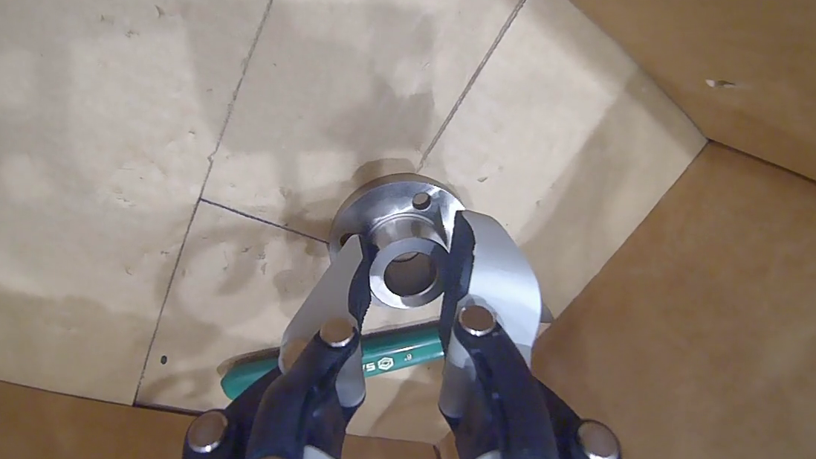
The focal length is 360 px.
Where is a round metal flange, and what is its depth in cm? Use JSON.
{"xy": [405, 214], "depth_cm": 12.9}
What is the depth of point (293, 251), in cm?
13.7
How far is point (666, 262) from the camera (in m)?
0.148
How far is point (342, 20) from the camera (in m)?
0.102
